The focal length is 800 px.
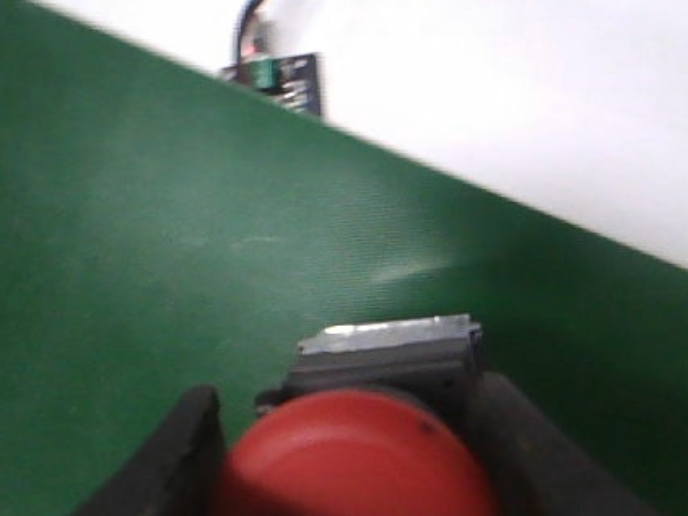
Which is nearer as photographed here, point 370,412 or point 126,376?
point 370,412

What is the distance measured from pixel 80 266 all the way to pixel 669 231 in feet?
0.60

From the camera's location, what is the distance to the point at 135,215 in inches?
8.68

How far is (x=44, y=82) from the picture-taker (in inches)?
8.73

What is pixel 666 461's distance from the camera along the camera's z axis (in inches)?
8.06

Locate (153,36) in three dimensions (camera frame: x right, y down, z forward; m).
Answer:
(-0.068, -0.079, 0.282)

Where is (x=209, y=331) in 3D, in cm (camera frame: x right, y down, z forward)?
(-3.7, 2.0, 22.0)

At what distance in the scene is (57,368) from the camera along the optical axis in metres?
0.23

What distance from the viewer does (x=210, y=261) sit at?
218 millimetres

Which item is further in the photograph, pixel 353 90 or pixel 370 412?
pixel 353 90

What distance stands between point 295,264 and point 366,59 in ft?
0.31

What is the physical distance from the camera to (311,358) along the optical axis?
0.382ft

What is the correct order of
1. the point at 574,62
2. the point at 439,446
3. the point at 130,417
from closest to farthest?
the point at 439,446
the point at 130,417
the point at 574,62

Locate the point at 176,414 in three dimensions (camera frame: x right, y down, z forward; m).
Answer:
(-0.021, 0.020, 0.103)

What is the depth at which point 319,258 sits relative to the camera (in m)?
0.21

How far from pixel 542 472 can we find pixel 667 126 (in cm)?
20.7

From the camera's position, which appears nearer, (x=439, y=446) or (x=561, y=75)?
(x=439, y=446)

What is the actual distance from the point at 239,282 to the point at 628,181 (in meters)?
0.14

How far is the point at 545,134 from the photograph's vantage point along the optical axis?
0.27 meters

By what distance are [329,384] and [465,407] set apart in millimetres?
19

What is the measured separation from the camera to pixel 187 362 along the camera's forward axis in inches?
8.71

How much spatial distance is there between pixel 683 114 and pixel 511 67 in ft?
0.19

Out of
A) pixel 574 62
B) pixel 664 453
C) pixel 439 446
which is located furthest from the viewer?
pixel 574 62
